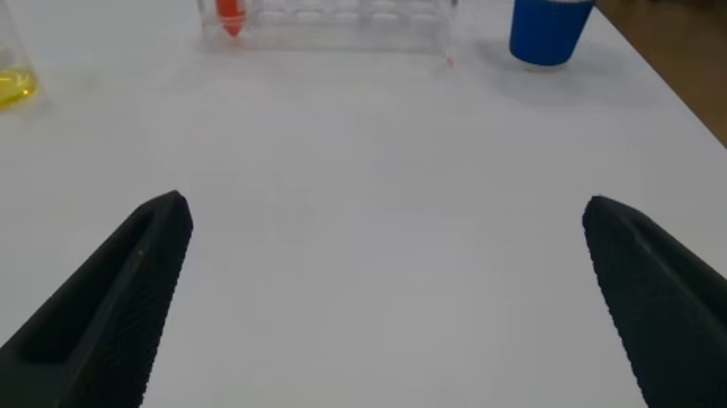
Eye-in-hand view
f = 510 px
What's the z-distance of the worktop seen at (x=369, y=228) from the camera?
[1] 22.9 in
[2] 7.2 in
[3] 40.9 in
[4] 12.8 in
4
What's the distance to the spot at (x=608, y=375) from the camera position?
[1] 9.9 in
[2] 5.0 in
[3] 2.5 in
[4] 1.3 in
1
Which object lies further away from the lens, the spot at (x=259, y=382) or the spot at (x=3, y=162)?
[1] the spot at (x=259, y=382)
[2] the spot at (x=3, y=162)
2
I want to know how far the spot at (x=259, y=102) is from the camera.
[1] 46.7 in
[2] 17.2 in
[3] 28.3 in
2
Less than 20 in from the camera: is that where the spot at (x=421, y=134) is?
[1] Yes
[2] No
1
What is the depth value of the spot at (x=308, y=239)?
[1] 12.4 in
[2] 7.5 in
1
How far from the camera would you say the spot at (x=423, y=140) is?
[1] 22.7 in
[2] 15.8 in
2
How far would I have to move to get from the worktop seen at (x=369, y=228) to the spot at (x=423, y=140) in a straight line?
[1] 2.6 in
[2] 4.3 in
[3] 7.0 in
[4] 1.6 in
2
